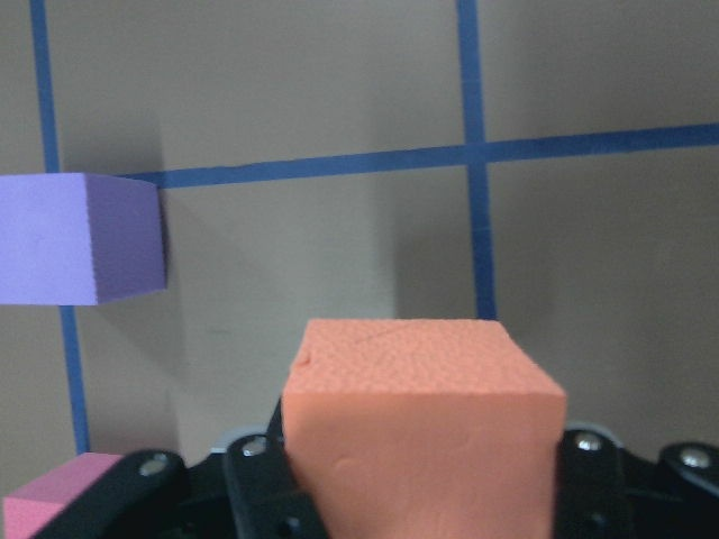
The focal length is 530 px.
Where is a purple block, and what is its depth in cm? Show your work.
Pixel: (81, 235)
Edges: (82, 174), (82, 304)
Span in the image = 304 - 174 = 130 px
Actual span: about 5.8 cm
Distance = focal length * actual span / span in the image = 530 * 5.8 / 130 = 23.6 cm
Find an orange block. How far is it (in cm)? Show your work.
Pixel: (425, 426)
Edges: (284, 429), (562, 429)
Span in the image = 562 - 284 = 278 px
Actual span: about 5.8 cm
Distance = focal length * actual span / span in the image = 530 * 5.8 / 278 = 11.1 cm
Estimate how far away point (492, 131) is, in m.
0.26
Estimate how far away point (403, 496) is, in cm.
11.1
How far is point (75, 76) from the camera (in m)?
0.29
